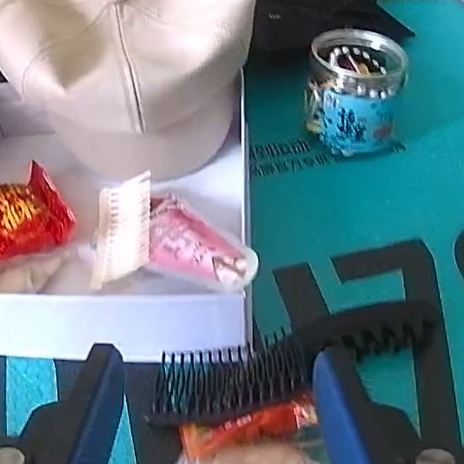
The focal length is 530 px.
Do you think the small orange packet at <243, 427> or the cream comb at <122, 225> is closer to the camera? the small orange packet
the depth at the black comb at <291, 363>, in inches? Roughly 10.7 in.
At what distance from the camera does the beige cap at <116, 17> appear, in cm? It's roughly 36.9 cm from the lens.
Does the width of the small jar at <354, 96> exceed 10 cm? no
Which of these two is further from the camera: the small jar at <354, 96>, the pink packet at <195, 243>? Farther: the small jar
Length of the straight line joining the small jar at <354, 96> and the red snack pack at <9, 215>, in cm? ~26.2 cm
